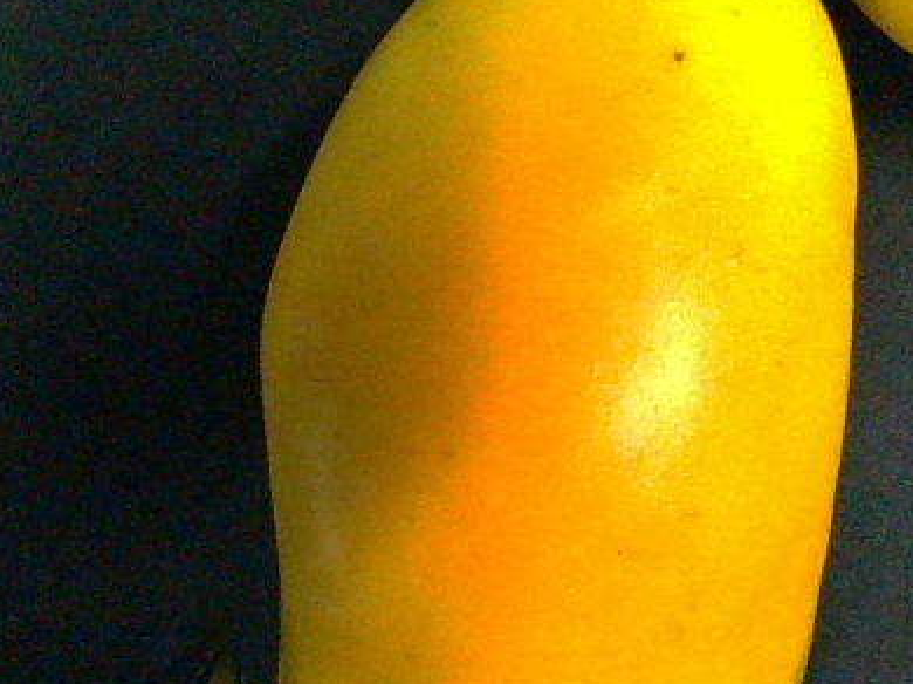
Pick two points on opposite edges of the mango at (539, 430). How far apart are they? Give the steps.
Real size ≈ 5.6 cm
Edges: (266, 423), (844, 439)
Size in pixels = √((844 - 266)² + (439 - 423)²) = 578 px
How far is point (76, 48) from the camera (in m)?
0.137
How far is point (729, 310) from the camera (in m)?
0.075
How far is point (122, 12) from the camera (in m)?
0.135
